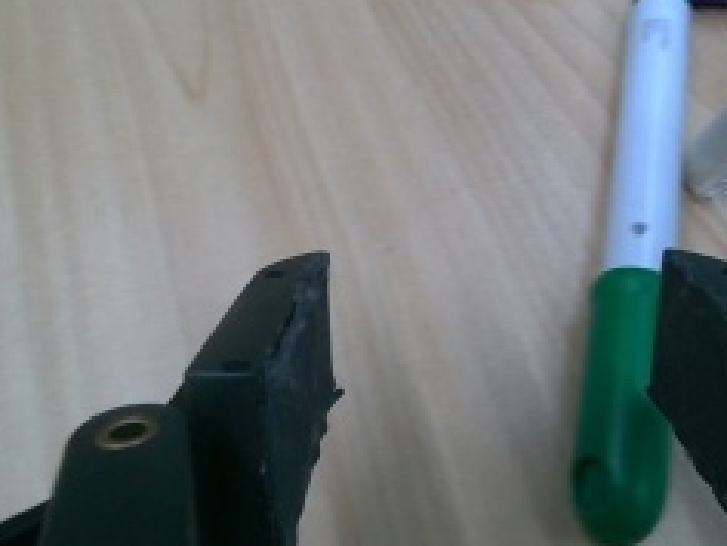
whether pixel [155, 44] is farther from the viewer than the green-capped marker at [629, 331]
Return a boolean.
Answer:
True
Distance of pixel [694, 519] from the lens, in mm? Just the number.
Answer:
114
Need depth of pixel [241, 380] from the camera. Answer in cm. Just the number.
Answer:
6.9
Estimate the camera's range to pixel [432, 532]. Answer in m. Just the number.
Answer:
0.116
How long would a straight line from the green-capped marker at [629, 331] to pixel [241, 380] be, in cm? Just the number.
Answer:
7.4
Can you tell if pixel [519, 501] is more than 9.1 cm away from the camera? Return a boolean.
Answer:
True
